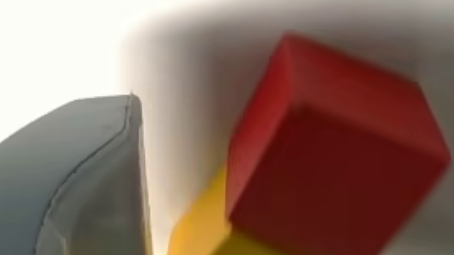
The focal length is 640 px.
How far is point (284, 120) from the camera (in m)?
0.15
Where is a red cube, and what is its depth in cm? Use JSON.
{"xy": [340, 152], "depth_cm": 14.8}
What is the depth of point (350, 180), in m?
0.15
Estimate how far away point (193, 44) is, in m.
0.18
